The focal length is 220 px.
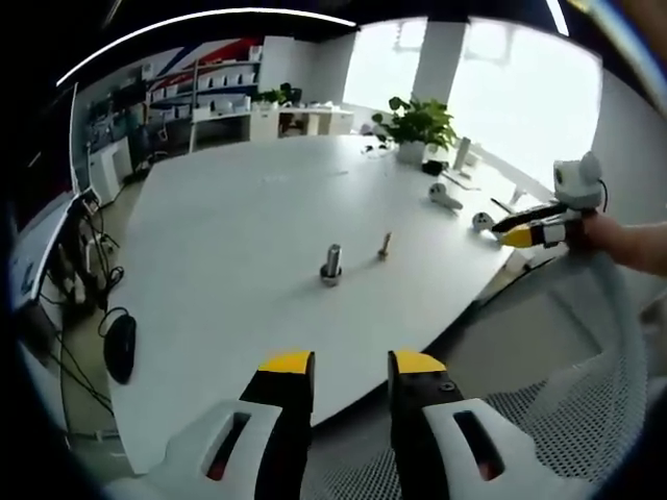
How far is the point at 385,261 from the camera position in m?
0.418

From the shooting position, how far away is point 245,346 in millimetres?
250

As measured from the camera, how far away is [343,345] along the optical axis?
0.913 feet

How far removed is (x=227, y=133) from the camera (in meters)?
3.822

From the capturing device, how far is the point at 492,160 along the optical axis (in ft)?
6.841

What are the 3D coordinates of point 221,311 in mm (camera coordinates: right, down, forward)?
(-186, 84, 278)

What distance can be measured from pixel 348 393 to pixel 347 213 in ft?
1.326

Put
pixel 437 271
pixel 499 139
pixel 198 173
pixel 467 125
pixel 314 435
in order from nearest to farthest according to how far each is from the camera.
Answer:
pixel 314 435 → pixel 437 271 → pixel 198 173 → pixel 499 139 → pixel 467 125

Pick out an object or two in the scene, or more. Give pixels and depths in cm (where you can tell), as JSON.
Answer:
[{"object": "mesh chair seat", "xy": [542, 407]}, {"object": "white worktop", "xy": [241, 240], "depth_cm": 40.0}, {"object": "slimmer threaded stud", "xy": [386, 246], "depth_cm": 40.5}]

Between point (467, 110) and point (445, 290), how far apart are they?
9.169 ft

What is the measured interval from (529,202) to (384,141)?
1.135 meters

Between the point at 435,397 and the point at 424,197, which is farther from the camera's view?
the point at 424,197

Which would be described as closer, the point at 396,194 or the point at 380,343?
the point at 380,343

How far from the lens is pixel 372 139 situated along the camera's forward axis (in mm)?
1348

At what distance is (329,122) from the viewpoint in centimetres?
284.8

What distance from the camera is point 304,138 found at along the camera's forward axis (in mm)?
1115

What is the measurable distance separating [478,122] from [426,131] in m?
2.003

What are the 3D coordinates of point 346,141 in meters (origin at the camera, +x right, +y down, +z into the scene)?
(-0.010, -0.658, 1.165)
